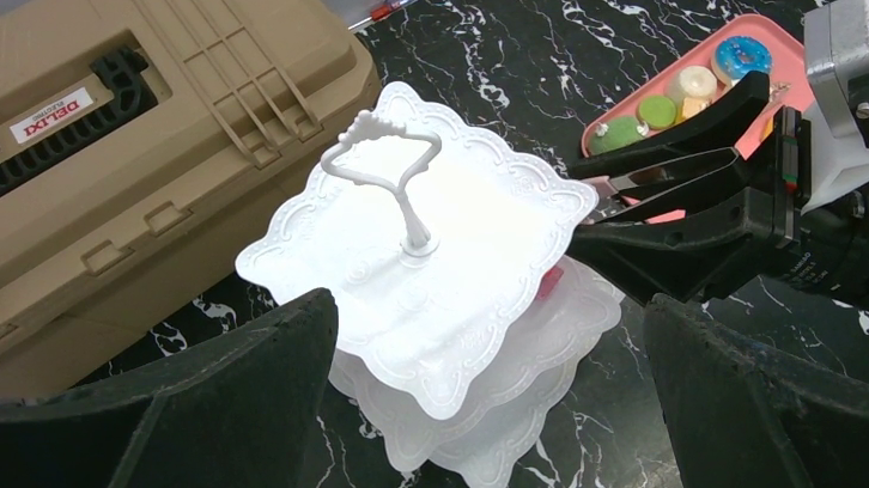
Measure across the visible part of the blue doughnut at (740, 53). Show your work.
Real span ≈ 6.8 cm
Edge pixels: (713, 64), (768, 50)
Span in the image = √((768 − 713)² + (64 − 50)²) = 57 px
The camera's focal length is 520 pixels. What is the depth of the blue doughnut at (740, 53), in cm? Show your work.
Depth = focal length × real span ÷ span in the image = 520 × 6.8 ÷ 57 = 62.0 cm
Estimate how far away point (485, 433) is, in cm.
48.3
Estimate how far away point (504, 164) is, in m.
0.30
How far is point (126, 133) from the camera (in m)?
0.36
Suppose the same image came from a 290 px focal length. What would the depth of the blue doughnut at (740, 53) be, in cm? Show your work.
Depth = focal length × real span ÷ span in the image = 290 × 6.8 ÷ 57 = 34.6 cm
